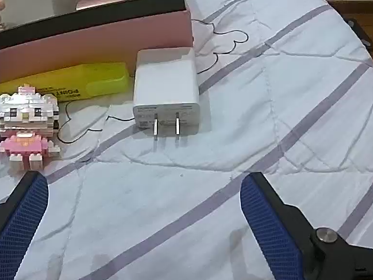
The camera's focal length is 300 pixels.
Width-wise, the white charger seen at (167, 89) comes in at 3.8 centimetres.
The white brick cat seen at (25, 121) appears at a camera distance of 17.3 centimetres.
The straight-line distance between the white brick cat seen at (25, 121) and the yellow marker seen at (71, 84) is 4.2 centimetres.
